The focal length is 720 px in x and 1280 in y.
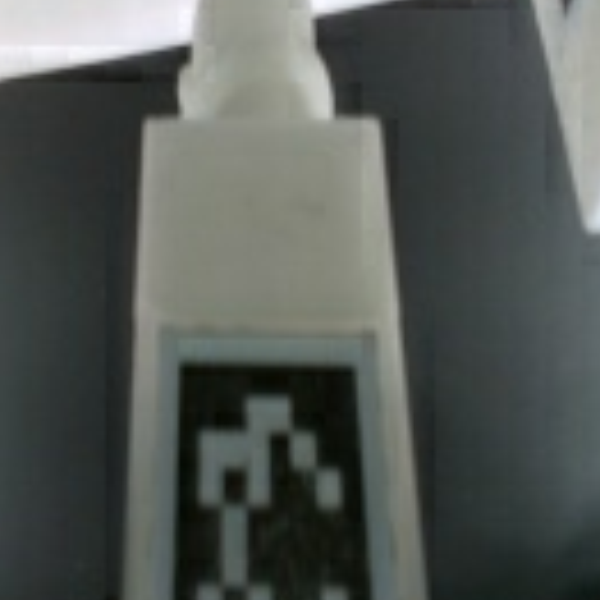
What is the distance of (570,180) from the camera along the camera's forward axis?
260 mm

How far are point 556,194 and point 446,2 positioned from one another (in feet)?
0.234

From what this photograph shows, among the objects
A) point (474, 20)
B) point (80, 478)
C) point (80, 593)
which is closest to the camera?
point (474, 20)

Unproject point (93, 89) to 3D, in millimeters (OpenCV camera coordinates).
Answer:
(-62, -36, 212)

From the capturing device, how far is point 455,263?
0.275m

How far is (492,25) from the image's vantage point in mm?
222

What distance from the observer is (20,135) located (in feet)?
0.711

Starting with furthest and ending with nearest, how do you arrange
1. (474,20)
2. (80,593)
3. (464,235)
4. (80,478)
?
(80,593) > (80,478) > (464,235) > (474,20)

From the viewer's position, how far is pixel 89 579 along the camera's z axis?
0.361 meters

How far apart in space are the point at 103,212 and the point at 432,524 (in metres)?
0.208

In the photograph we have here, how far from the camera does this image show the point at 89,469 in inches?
12.27

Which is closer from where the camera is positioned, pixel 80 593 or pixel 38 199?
pixel 38 199

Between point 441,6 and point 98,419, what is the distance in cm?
16.6

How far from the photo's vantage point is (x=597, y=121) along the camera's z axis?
0.382ft

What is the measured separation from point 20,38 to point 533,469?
0.278m

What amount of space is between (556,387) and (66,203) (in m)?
0.212

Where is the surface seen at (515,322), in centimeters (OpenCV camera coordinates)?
(8.4, 0.5, 29.8)

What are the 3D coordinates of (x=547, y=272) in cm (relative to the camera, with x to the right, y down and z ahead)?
(9.2, -0.6, 28.4)

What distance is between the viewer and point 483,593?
42.3 centimetres

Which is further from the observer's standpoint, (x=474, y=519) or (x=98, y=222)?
(x=474, y=519)

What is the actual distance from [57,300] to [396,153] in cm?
12.3

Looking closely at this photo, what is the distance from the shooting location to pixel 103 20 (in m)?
0.158
